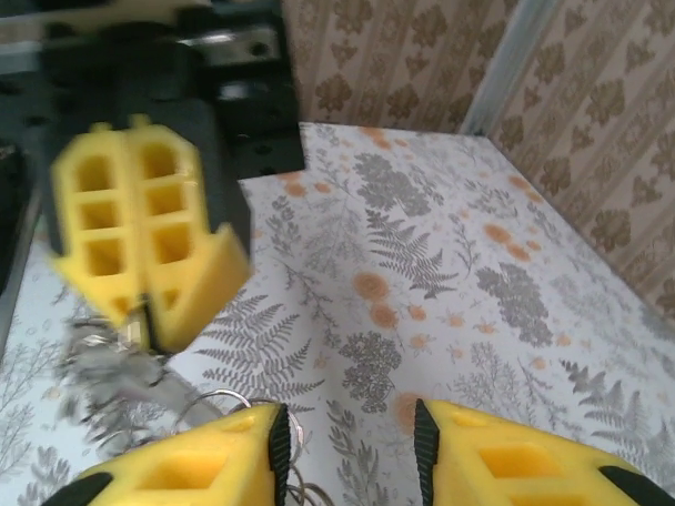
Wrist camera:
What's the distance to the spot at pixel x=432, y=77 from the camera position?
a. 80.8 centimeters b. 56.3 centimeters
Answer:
a
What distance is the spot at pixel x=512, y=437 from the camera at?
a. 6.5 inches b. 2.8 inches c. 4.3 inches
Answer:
b
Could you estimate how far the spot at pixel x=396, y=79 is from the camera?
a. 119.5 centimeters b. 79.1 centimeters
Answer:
b
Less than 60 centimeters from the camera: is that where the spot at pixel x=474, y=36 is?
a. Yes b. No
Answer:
b
